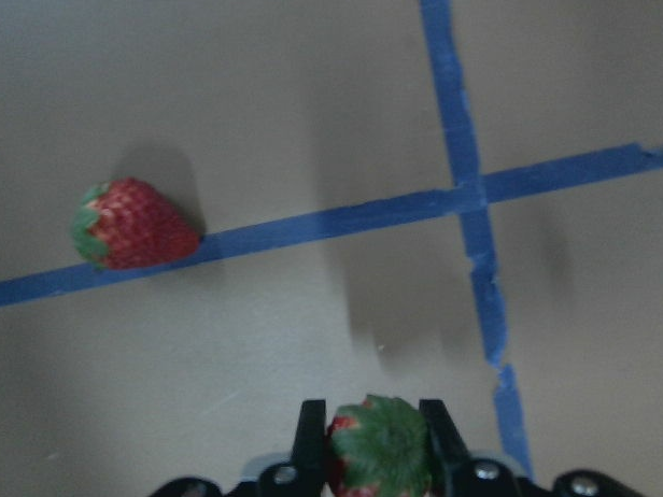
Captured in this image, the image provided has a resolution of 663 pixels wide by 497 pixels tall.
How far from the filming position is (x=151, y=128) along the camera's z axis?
174 millimetres

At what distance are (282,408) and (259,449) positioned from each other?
21mm

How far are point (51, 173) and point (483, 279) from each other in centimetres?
15.9

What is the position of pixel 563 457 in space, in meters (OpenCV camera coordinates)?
(0.086, 0.078, 0.185)

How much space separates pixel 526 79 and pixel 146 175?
0.131 m

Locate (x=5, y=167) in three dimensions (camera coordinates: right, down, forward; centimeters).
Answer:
(-11.9, -3.0, 18.3)

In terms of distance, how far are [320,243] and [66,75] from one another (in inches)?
4.13

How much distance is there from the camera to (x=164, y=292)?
0.187 m

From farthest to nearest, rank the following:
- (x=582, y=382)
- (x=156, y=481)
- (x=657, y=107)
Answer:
(x=156, y=481) > (x=582, y=382) > (x=657, y=107)

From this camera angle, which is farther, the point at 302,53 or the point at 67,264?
the point at 67,264

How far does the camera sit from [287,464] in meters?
0.116

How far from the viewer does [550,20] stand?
0.152 m

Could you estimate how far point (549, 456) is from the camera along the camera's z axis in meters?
0.185

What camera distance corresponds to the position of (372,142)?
0.166 metres

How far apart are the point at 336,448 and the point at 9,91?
0.164 metres

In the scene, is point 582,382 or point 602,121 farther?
point 582,382

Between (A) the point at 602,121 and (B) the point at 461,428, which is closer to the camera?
(A) the point at 602,121

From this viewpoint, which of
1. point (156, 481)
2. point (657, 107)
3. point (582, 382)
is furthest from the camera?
point (156, 481)

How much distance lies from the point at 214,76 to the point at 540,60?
10.5 centimetres

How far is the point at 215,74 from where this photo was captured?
0.167m

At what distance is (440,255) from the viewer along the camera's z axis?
17.2 cm

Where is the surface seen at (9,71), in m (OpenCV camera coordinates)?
(-0.113, -0.062, 0.175)

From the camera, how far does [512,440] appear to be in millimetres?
185
